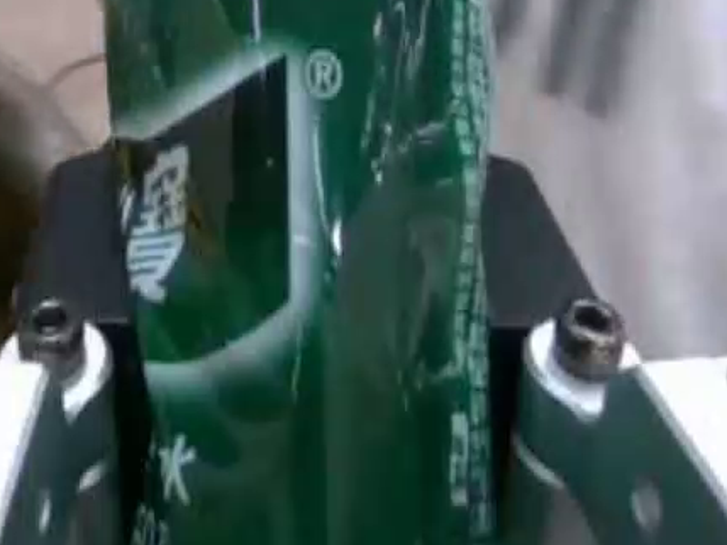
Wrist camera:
Input: How far away does pixel (710, 276) sit from the point where this was shot? Reply in plain English.
Output: Pixel (710, 276) sits about 45 centimetres away.
Input: Estimate depth: pixel (565, 34). Reply in plain English.
Output: Its depth is about 51 centimetres.
Input: From the camera, how far is pixel (593, 258)? Reply in plain English.
Output: I'd estimate 51 centimetres.
Input: Pixel (599, 158) is how far from the camera? Reply in plain English.
Output: It's 50 centimetres away.
